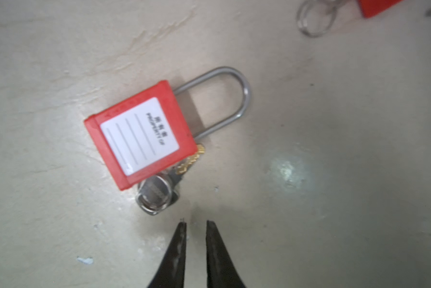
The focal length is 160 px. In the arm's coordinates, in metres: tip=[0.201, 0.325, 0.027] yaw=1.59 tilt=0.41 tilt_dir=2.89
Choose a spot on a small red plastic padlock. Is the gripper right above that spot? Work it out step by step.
Small red plastic padlock: at (140, 134)
Going straight down, the gripper lands at: (192, 219)
Gap right in the picture ≈ -0.027 m
Gap up in the picture ≈ 0.054 m
Picture right, in the arm's axes = (cos(yaw), sin(yaw)) = (cos(1.59), sin(1.59)) = (-0.019, 1.000)
Picture up, in the arm's axes = (-sin(yaw), cos(yaw)) = (-1.000, -0.019)
Move = gap right × picture right + gap up × picture up = -0.027 × (-0.019, 1.000) + 0.054 × (-1.000, -0.019) = (-0.053, -0.028) m
Goal = tip + move = (0.201, 0.325) + (-0.053, -0.028) = (0.148, 0.297) m
Length of the move = √((-0.053)² + (-0.028)²) = 0.060 m
Lined up (within 0.02 m)? 0.060 ≥ 0.02, so no
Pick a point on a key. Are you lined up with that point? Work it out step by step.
Key: at (154, 195)
Going straight down, the gripper lands at: (192, 219)
Gap right in the picture ≈ -0.024 m
Gap up in the picture ≈ 0.016 m
Picture right, in the arm's axes = (cos(yaw), sin(yaw)) = (cos(1.59), sin(1.59)) = (-0.019, 1.000)
Picture up, in the arm's axes = (-sin(yaw), cos(yaw)) = (-1.000, -0.019)
Move = gap right × picture right + gap up × picture up = -0.024 × (-0.019, 1.000) + 0.016 × (-1.000, -0.019) = (-0.016, -0.024) m
Goal = tip + move = (0.201, 0.325) + (-0.016, -0.024) = (0.185, 0.301) m
Length of the move = √((-0.016)² + (-0.024)²) = 0.029 m
Lined up (within 0.02 m)? 0.029 ≥ 0.02, so no
